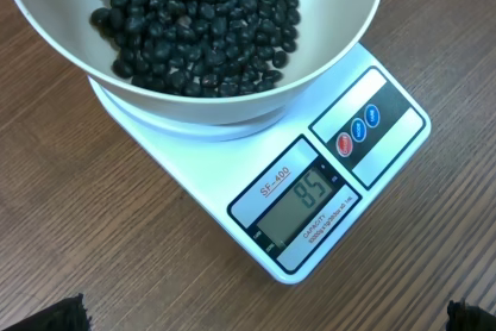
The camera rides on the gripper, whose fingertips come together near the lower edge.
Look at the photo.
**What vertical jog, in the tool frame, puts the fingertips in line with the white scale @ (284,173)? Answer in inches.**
1.0 inches down

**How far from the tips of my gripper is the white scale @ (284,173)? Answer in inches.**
5.7 inches

